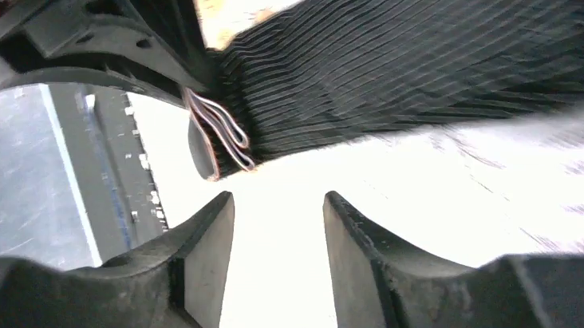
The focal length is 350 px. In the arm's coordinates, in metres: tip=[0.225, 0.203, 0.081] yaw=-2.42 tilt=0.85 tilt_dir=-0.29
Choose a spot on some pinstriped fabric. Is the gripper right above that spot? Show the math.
Pinstriped fabric: at (430, 41)
Spot straight below the gripper: (348, 162)
Offset right in the image ≈ 0.046 m
Offset up in the image ≈ 0.069 m
Image right, in the arm's axes = (cos(yaw), sin(yaw)) = (cos(-2.42), sin(-2.42)) = (-0.751, -0.661)
Image up, in the arm's axes = (-sin(yaw), cos(yaw)) = (0.661, -0.751)
Move = offset right × image right + offset up × image up = 0.046 × (-0.751, -0.661) + 0.069 × (0.661, -0.751) = (0.011, -0.082) m
Goal = tip + move = (0.225, 0.203) + (0.011, -0.082) = (0.236, 0.121) m
Length of the move = √(0.011² + (-0.082)²) = 0.083 m
Lined up (within 0.02 m)? 0.083 ≥ 0.02, so no
